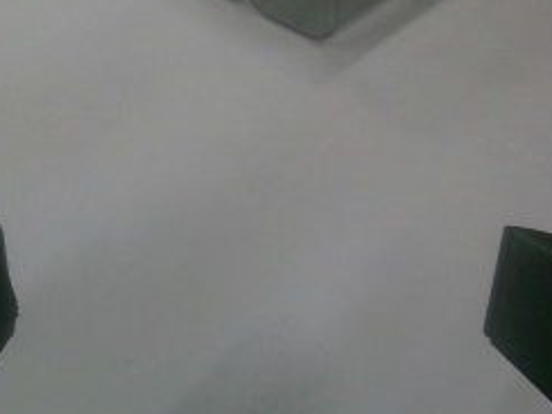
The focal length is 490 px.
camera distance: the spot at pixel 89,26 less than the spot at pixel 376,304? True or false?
False.

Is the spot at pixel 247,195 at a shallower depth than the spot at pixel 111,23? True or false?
True.

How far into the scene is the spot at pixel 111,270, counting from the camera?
Approximately 0.166m.

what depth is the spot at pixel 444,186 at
Approximately 0.182m.

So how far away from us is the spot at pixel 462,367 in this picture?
Approximately 0.144m.

